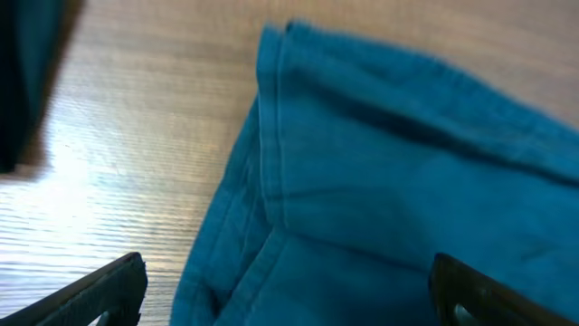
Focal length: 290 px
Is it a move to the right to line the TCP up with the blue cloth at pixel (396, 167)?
Yes.
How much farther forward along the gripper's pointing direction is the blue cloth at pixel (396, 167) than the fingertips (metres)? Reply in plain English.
Depth-wise, along the approach, the blue cloth at pixel (396, 167) lies in front of the fingers by 0.110 m.
